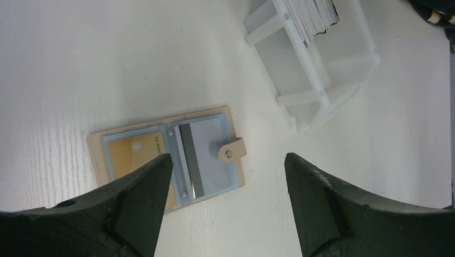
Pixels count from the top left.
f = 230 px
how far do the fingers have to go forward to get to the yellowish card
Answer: 54 mm.
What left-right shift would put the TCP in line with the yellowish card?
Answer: Left by 97 mm.
